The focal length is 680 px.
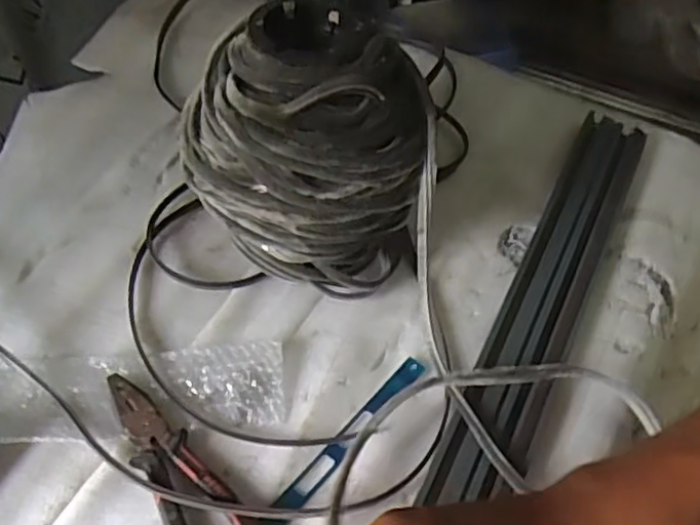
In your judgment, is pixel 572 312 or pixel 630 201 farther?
pixel 630 201

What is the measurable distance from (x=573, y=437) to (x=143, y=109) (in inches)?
22.27

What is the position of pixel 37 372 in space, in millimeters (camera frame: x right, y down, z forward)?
(-255, 91, 560)

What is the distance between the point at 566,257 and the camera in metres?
0.64

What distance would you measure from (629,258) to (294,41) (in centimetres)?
36.8

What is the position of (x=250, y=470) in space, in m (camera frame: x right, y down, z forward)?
(-0.076, 0.161, 0.518)

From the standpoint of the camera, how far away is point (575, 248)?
2.119 feet

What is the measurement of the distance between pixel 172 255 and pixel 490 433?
32.9cm

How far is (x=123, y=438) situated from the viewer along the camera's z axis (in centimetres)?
52.5

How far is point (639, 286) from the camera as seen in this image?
2.086 ft

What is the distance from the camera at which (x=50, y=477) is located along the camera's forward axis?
0.51 m

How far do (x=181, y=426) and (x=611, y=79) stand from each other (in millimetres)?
2060

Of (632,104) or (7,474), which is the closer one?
(7,474)

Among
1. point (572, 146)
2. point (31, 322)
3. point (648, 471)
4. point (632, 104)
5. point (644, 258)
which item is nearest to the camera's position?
point (648, 471)

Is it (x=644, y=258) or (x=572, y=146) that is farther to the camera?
(x=572, y=146)

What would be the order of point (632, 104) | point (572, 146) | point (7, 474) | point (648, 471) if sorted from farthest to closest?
point (632, 104)
point (572, 146)
point (7, 474)
point (648, 471)

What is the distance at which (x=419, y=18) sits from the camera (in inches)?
72.55

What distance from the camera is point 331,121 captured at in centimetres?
50.1

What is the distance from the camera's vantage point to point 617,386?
0.54m

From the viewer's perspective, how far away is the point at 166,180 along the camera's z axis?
2.304 feet

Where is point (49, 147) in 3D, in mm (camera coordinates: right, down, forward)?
(-321, -122, 754)

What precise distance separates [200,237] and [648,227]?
17.31 inches
